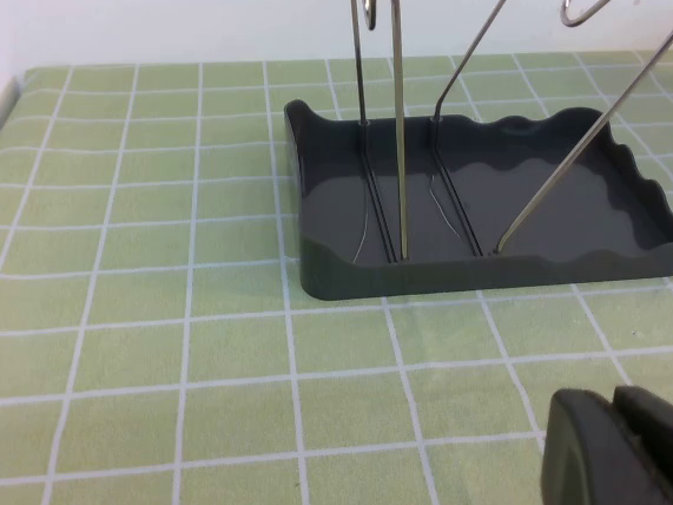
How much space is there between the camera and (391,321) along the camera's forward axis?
0.36 meters

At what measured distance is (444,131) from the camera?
48.2cm

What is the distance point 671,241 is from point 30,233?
14.36 inches

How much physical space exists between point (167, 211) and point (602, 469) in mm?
372

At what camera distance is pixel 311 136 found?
46.9 cm

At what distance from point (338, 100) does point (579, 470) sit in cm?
47.3

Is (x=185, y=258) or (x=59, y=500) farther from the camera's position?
(x=185, y=258)

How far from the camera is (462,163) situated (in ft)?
1.57

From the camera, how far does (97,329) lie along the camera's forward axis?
351 mm

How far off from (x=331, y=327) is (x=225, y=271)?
0.233 ft

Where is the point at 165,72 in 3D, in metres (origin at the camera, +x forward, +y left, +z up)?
(0.576, 0.138, 0.145)

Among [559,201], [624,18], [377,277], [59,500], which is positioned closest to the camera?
[59,500]

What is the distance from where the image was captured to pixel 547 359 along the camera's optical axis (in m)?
0.34

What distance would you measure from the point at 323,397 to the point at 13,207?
237 mm

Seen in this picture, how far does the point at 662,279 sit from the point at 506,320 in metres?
0.09

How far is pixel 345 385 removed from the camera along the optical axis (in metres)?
0.32

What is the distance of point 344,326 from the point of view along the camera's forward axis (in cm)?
35.4

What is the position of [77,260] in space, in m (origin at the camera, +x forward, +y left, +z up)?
(0.391, 0.143, -0.004)

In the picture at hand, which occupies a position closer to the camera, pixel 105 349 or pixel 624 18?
pixel 105 349

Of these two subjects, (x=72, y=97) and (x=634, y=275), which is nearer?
(x=634, y=275)

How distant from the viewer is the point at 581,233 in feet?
1.37

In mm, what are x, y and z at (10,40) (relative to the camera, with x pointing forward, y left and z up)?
(557, 254, 165)

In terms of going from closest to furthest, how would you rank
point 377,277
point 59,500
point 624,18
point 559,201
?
point 59,500 → point 377,277 → point 559,201 → point 624,18
